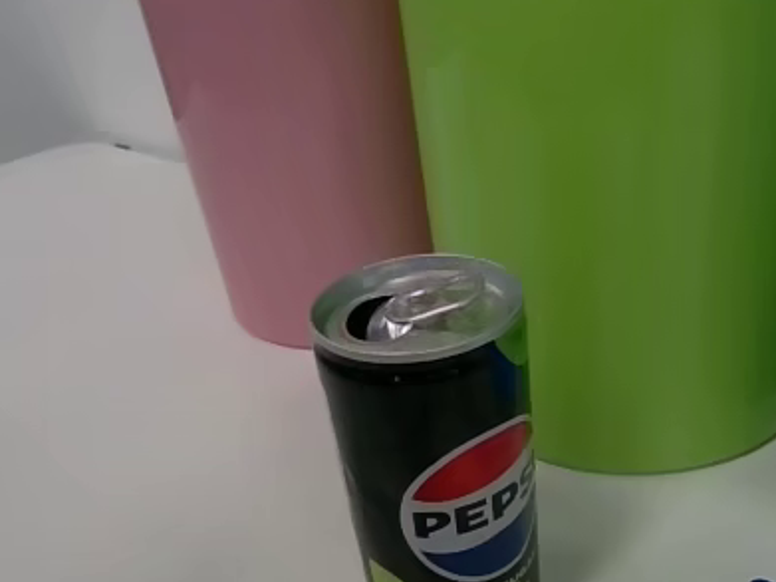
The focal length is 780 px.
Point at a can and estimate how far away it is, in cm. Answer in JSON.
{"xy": [429, 406], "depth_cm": 17.2}
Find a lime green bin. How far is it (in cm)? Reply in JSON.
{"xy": [638, 48], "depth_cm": 20.2}
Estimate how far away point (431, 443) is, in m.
0.18
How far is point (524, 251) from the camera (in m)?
0.25
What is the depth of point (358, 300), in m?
0.19
